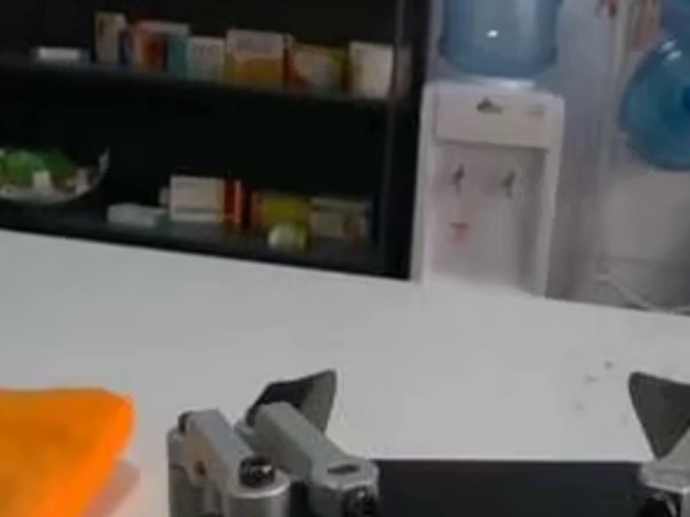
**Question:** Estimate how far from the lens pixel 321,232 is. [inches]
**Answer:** About 76.5 inches.

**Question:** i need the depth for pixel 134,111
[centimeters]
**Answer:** About 209.1 centimeters.

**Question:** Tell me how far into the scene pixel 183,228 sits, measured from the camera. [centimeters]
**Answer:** About 196.4 centimeters.

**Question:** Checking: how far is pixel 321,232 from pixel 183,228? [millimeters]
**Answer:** About 336 millimeters.

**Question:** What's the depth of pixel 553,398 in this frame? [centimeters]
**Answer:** About 51.9 centimeters.

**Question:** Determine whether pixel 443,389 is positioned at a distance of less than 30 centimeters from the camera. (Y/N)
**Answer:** N.

